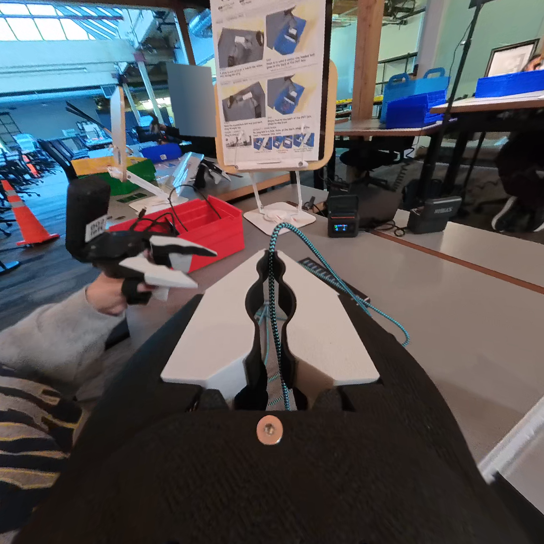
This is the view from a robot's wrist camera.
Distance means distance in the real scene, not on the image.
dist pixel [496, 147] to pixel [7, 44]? 8.123 metres
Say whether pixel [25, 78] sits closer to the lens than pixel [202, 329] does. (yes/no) no
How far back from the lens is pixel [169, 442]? 0.048 metres
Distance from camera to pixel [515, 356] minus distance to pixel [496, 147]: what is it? -2.592 metres
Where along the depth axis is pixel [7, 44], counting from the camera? 4.129 metres
